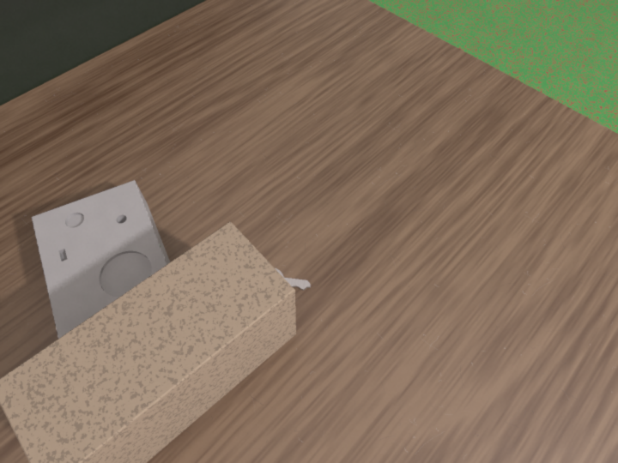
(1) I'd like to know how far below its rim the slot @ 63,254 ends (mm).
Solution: 5
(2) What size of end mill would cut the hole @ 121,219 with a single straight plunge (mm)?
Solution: 8
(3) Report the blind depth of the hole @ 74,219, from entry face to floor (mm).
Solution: 4
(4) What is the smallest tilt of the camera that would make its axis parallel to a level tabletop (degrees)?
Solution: 59
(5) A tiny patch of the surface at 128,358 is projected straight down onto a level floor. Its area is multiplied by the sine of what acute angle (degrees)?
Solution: 90
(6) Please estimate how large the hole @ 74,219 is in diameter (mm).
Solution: 15
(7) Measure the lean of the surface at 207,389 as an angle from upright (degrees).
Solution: 0
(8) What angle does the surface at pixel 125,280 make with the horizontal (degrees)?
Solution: 0
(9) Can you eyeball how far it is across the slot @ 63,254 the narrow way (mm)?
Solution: 5
